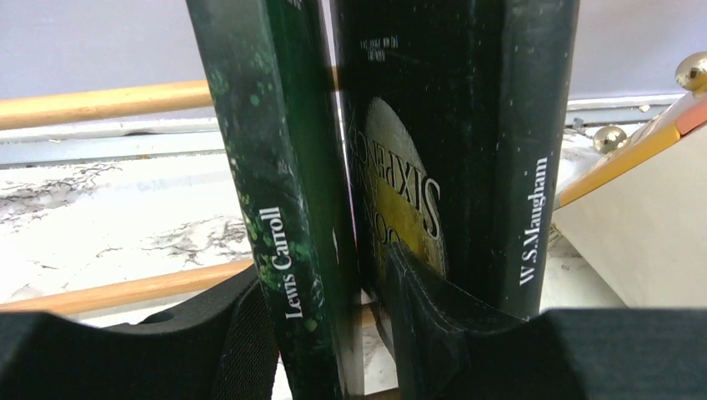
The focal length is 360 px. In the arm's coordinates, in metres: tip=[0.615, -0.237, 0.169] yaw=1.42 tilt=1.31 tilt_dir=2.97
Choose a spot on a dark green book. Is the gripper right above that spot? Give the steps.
Dark green book: pixel (261, 42)
Spot straight below the gripper: (327, 306)
Error right in the image ≈ -0.021 m
Error up in the image ≈ 0.009 m
Image right, in the arm's axes = (cos(yaw), sin(yaw)) = (cos(1.42), sin(1.42)) = (0.150, 0.989)
Image up, in the arm's axes = (-sin(yaw), cos(yaw)) = (-0.989, 0.150)
Move = error right × image right + error up × image up = -0.021 × (0.150, 0.989) + 0.009 × (-0.989, 0.150) = (-0.012, -0.019) m
Target = tip + move = (0.615, -0.237) + (-0.012, -0.019) = (0.603, -0.256) m
Length of the move = √((-0.012)² + (-0.019)²) = 0.022 m
Lined up (within 0.02 m)? 0.022 ≥ 0.02, so no
